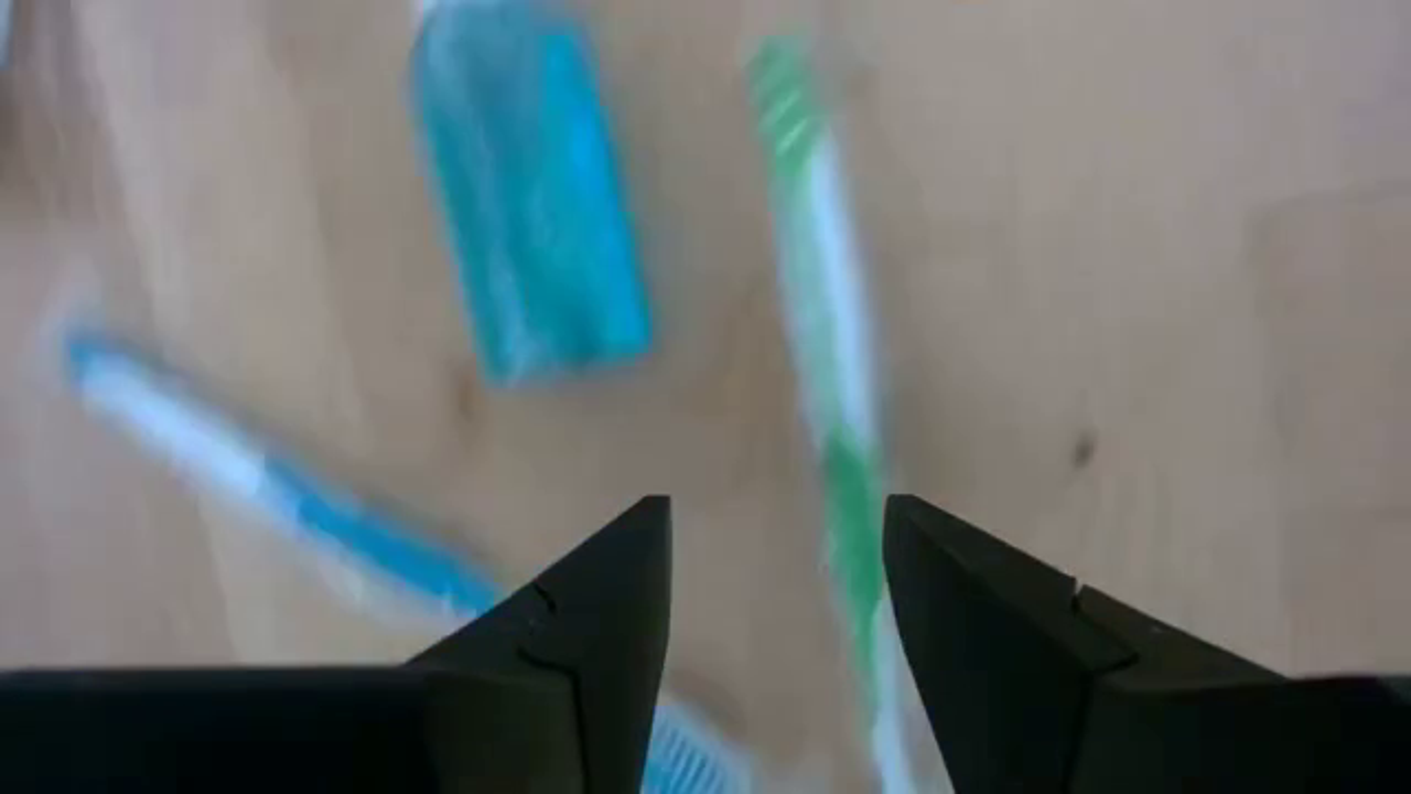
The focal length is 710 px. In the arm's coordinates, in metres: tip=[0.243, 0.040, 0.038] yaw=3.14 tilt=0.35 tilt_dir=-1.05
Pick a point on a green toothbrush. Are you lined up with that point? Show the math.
Green toothbrush: pixel (827, 398)
Spot straight below the gripper: (793, 476)
Offset right in the picture ≈ 0.007 m
Offset up in the picture ≈ 0.017 m
Picture right, in the arm's axes = (cos(yaw), sin(yaw)) = (cos(3.14), sin(3.14)) = (-1.000, 0.002)
Picture up, in the arm's axes = (-sin(yaw), cos(yaw)) = (-0.002, -1.000)
Move = offset right × picture right + offset up × picture up = 0.007 × (-1.000, 0.002) + 0.017 × (-0.002, -1.000) = (-0.007, -0.017) m
Goal = tip + move = (0.243, 0.040) + (-0.007, -0.017) = (0.236, 0.023) m
Distance to move = √((-0.007)² + (-0.017)²) = 0.018 m
Lined up (within 0.02 m)? 0.018 < 0.02, so yes
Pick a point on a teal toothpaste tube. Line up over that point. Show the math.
Teal toothpaste tube: pixel (532, 197)
Spot straight below the gripper: (793, 476)
Offset right in the picture ≈ -0.049 m
Offset up in the picture ≈ 0.056 m
Picture right, in the arm's axes = (cos(yaw), sin(yaw)) = (cos(3.14), sin(3.14)) = (-1.000, 0.002)
Picture up, in the arm's axes = (-sin(yaw), cos(yaw)) = (-0.002, -1.000)
Move = offset right × picture right + offset up × picture up = -0.049 × (-1.000, 0.002) + 0.056 × (-0.002, -1.000) = (0.049, -0.056) m
Goal = tip + move = (0.243, 0.040) + (0.049, -0.056) = (0.292, -0.016) m
Distance to move = √(0.049² + (-0.056)²) = 0.074 m
Lined up already (within 0.02 m)? 0.074 ≥ 0.02, so no
